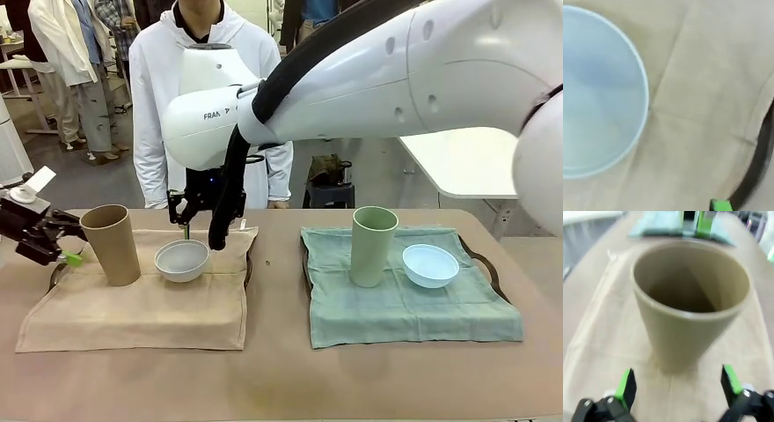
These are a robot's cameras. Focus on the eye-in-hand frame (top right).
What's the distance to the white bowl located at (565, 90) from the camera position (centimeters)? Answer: 25.4 centimeters.
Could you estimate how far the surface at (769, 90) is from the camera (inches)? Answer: 9.5 inches.
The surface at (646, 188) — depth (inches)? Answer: 11.0 inches.
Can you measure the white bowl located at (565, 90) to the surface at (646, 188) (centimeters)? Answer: 10.2 centimeters.
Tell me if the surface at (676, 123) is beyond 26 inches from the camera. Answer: No.
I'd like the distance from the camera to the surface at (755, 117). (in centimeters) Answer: 25.1 centimeters.
